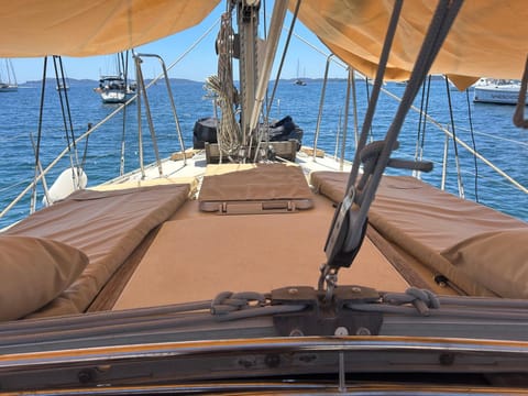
Input: closer to camera: the spot at pixel (195, 310) or the deck cushion at pixel (100, 233)? Format: JSON
Output: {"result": "spot at pixel (195, 310)"}
Input: Could you check if the spot at pixel (287, 198) is closer to the camera than 1 meter? Format: JSON
Output: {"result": false}
Input: Tell me how far into the scene the spot at pixel (523, 267) sits, measured from the camera. Report lengths in m. Format: JSON
Output: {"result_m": 2.31}
